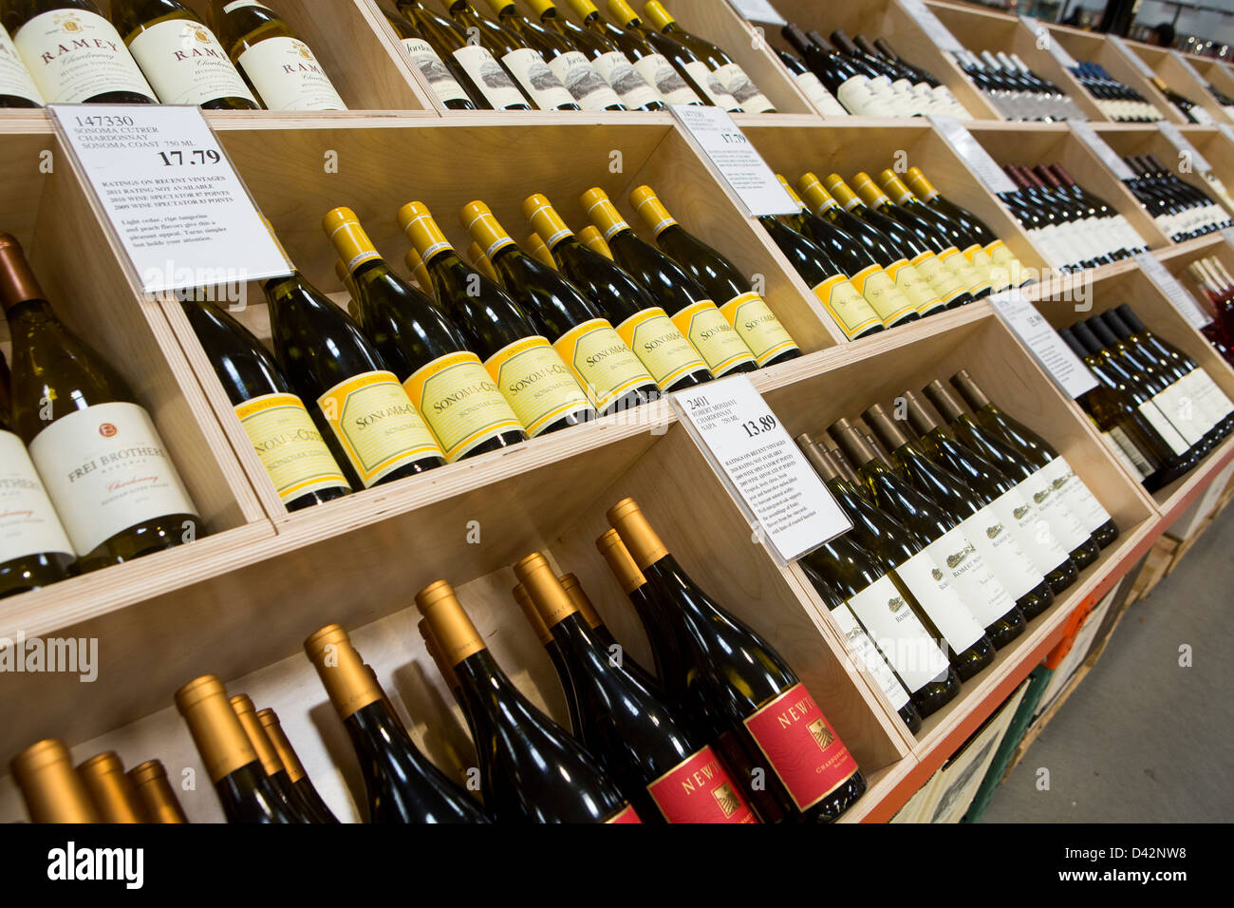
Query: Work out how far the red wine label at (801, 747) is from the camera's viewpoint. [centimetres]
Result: Approximately 64.2 centimetres
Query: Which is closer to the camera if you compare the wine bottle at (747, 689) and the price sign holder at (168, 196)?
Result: The price sign holder
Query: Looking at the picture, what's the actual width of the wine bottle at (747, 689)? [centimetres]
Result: Approximately 7.0 centimetres
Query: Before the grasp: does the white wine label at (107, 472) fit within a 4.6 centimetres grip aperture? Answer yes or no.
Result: No
